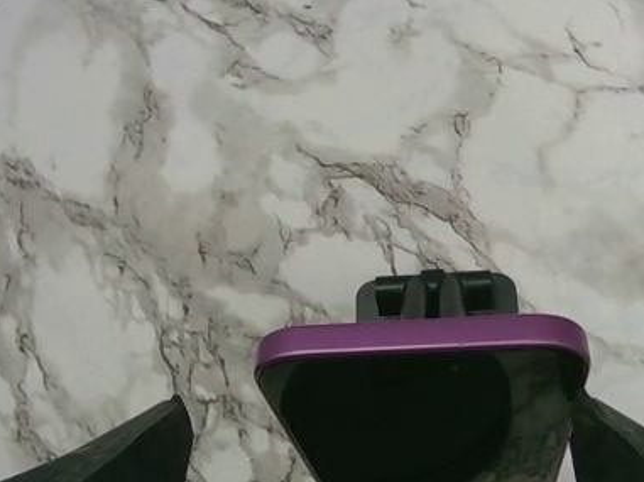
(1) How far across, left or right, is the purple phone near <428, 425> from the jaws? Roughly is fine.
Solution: right 1 cm
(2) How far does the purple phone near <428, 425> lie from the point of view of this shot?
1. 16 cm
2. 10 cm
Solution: 1
